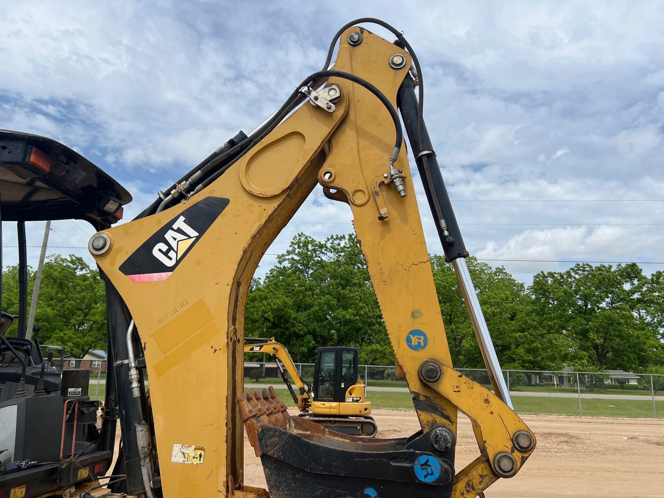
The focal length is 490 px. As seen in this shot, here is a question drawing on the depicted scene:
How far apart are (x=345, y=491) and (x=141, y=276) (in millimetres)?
1703

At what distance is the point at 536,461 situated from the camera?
9.32m

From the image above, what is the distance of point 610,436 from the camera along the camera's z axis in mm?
12906

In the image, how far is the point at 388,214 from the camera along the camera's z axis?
295cm

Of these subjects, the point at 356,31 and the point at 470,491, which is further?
the point at 356,31

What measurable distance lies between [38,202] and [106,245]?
148cm

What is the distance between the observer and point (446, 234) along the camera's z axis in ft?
9.81

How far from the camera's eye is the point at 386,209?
9.70 ft

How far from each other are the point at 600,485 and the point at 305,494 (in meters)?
6.94

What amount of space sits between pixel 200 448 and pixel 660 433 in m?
15.1

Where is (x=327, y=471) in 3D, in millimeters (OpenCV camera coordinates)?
(-25, 1149, 2551)

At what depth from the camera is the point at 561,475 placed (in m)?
8.17

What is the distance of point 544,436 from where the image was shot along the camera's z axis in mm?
12328

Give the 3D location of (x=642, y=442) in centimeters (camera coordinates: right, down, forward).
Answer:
(758, 471, 1207)

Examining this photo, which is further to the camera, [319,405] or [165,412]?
[319,405]

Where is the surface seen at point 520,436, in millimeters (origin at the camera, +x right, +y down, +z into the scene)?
(989, 984, 2590)

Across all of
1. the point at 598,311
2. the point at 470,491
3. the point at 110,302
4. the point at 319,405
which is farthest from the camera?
the point at 598,311

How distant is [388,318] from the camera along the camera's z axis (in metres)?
2.83

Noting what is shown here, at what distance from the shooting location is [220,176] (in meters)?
3.10

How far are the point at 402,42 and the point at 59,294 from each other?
35.5 m

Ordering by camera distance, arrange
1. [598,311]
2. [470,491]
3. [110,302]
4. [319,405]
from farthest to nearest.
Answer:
[598,311] → [319,405] → [110,302] → [470,491]

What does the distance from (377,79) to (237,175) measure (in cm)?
110

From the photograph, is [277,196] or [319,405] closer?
[277,196]
